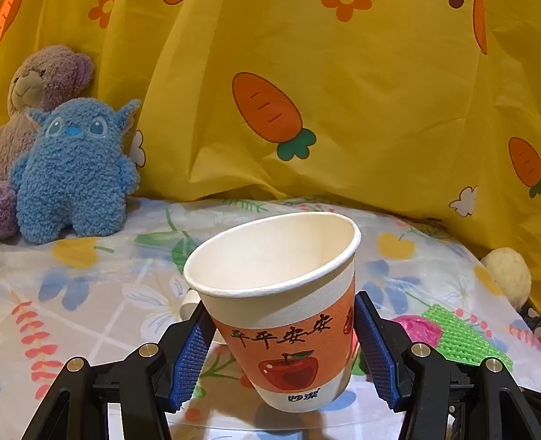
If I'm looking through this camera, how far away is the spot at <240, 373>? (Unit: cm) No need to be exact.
18
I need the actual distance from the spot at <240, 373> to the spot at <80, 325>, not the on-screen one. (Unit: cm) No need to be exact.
15
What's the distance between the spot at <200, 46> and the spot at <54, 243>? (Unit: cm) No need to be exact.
29
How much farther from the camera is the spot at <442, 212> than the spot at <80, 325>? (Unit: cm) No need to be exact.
20
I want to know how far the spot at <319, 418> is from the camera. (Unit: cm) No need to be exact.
15
